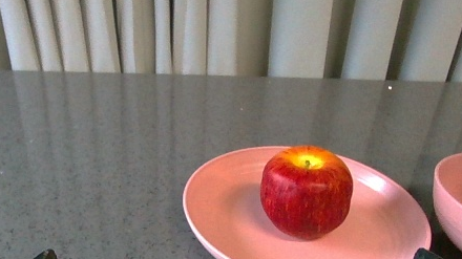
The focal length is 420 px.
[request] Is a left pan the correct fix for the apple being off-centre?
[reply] no
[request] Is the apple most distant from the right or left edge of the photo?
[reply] left
